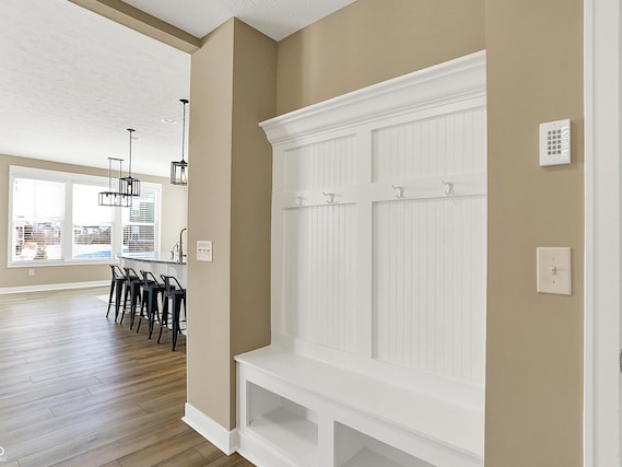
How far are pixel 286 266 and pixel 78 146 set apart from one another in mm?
5938

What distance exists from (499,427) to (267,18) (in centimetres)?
246

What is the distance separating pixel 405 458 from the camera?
1.74 meters

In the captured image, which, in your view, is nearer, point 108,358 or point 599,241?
point 599,241

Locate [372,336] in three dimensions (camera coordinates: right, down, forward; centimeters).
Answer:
(34, 57, 187)

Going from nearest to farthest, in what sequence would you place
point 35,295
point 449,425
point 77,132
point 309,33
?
point 449,425 < point 309,33 < point 77,132 < point 35,295

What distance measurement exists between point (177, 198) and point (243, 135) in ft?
27.7

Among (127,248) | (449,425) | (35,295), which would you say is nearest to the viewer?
(449,425)

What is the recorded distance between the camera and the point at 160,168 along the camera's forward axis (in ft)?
27.8

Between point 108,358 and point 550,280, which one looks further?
point 108,358

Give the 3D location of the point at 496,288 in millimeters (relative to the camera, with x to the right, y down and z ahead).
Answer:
(631, 185, 1120)

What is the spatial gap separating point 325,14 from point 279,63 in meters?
0.47

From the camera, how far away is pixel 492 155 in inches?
44.7

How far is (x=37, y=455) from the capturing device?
2076 millimetres

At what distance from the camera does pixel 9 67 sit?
3230mm

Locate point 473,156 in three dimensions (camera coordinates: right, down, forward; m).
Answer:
(0.75, -0.35, 1.52)

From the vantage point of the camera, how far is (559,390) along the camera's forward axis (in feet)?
3.26

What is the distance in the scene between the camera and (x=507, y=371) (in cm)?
109

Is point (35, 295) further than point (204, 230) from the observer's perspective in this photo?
Yes

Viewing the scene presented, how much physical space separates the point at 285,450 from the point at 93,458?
3.79 ft

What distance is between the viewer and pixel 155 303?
14.8 ft

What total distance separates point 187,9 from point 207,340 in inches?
83.6

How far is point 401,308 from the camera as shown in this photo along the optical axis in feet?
5.81
